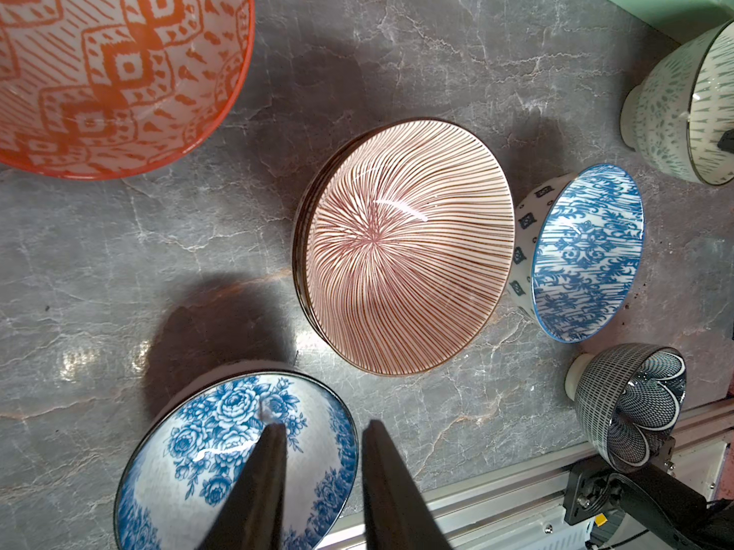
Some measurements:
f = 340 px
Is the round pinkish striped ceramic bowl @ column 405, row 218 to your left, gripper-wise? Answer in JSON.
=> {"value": false}
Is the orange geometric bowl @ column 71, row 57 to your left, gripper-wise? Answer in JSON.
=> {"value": true}
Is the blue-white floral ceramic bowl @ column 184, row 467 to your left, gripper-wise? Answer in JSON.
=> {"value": true}
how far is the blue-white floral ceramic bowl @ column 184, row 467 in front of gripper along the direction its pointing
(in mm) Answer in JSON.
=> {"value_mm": 58}
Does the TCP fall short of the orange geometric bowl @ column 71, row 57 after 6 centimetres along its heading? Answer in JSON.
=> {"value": true}
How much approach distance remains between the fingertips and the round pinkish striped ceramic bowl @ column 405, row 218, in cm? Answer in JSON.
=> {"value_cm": 13}
